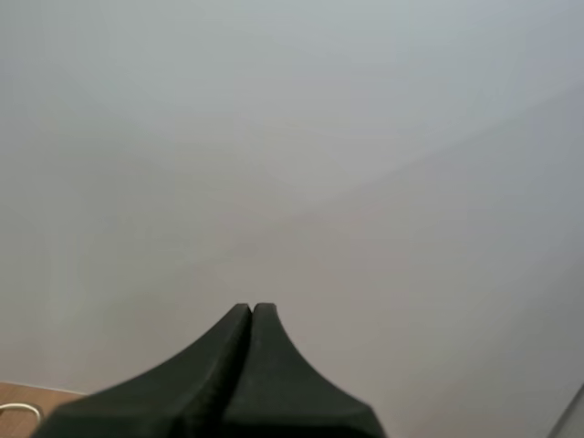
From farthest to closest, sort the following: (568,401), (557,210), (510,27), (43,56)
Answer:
(568,401) → (557,210) → (43,56) → (510,27)

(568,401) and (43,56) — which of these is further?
(568,401)

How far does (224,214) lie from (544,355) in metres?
0.431

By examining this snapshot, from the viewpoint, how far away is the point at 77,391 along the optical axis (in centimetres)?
49.3

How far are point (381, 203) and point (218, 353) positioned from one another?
0.310 meters

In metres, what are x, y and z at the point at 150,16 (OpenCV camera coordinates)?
(-0.125, -0.179, 0.303)

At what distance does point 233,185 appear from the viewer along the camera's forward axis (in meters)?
0.362

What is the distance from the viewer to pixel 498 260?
0.387m

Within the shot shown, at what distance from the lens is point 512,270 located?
0.392 metres

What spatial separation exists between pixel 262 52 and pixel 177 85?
0.084m

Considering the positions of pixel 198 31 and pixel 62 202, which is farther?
pixel 62 202

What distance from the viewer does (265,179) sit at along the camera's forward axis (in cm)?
35.8

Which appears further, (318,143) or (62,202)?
(62,202)

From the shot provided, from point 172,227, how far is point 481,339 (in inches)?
15.42

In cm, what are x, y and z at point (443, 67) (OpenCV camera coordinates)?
(13.2, -13.7, 30.9)

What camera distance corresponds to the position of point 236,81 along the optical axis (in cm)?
32.1

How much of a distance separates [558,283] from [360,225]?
0.239 metres

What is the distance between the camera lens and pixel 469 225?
371 millimetres

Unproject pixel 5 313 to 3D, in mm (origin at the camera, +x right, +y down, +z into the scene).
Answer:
(-365, 115, 442)

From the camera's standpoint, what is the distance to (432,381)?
1.519ft

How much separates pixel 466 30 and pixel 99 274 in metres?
0.451

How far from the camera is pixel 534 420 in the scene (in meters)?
0.487

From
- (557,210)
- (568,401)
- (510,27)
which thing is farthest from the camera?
(568,401)
